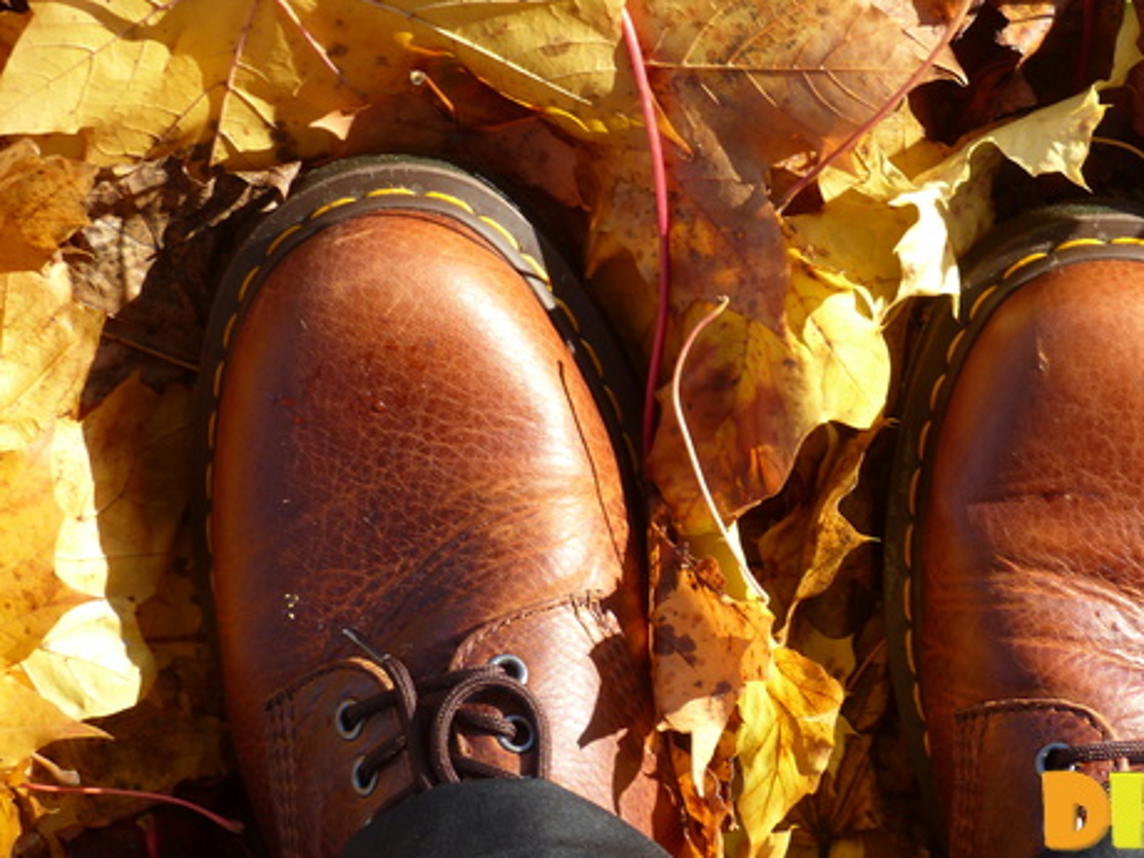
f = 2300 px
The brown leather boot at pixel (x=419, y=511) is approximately 110 millimetres in width.
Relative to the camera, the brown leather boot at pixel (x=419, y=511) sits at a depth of 608 millimetres.
